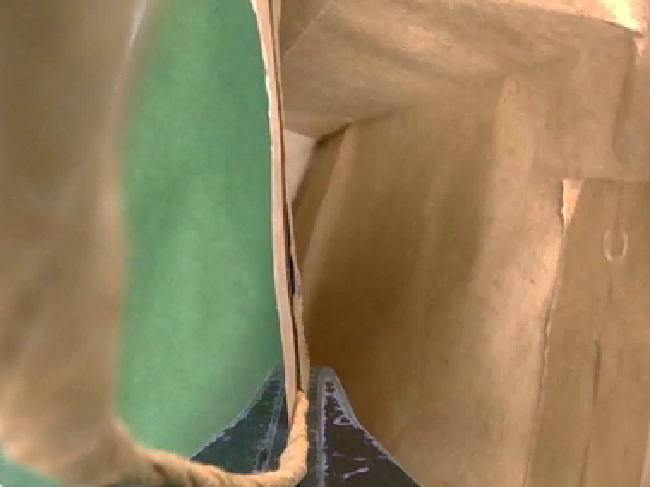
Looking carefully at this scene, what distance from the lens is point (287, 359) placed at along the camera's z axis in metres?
0.131

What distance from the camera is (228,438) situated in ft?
0.322

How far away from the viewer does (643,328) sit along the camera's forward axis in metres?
0.177

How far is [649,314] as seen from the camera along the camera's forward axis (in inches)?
6.93

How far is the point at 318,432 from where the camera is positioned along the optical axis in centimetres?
10.1

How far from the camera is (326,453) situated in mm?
92

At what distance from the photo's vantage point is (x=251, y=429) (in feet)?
0.336
